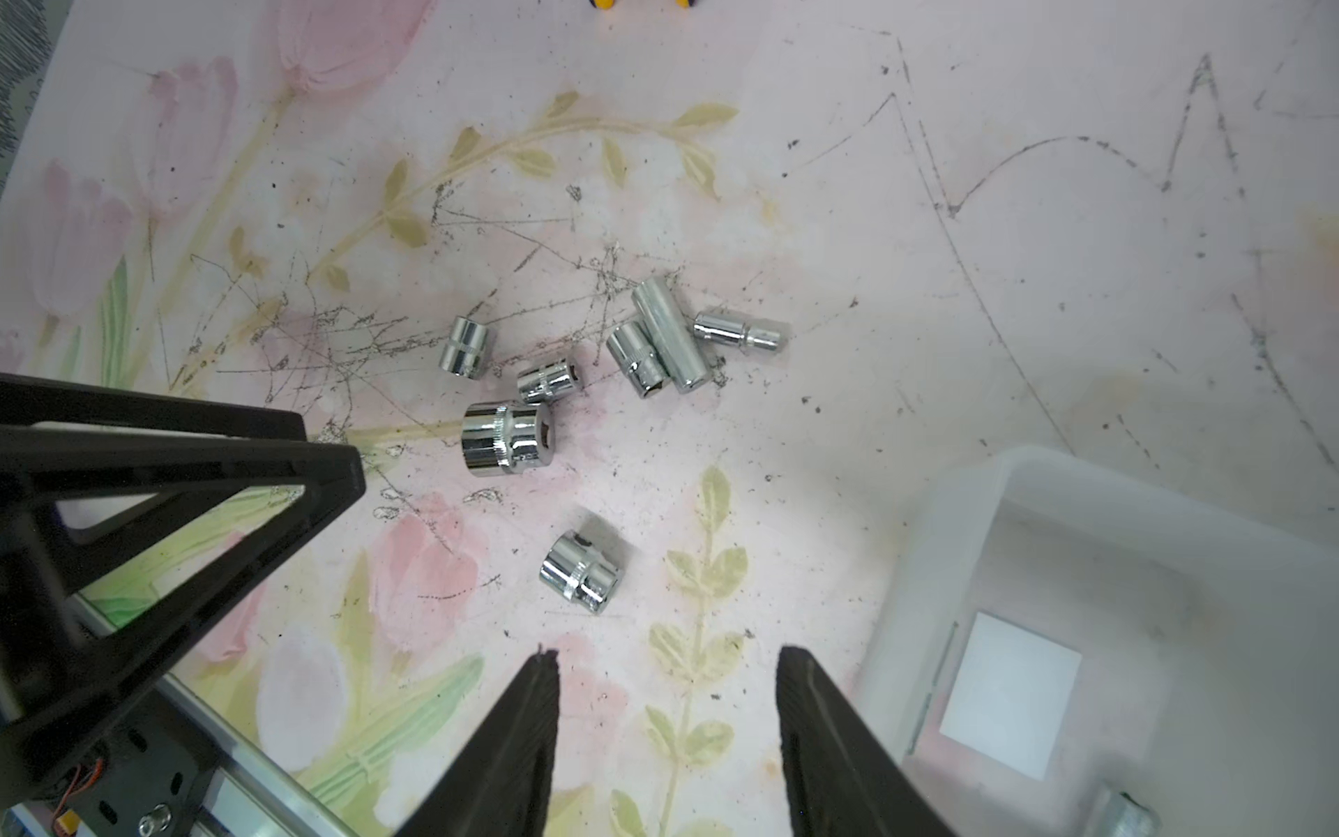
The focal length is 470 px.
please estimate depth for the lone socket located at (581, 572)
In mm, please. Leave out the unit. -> 195
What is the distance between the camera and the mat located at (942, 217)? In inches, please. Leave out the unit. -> 8
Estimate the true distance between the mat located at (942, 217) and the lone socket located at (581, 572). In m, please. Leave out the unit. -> 0.20
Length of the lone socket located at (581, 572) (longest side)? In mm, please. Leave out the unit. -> 31
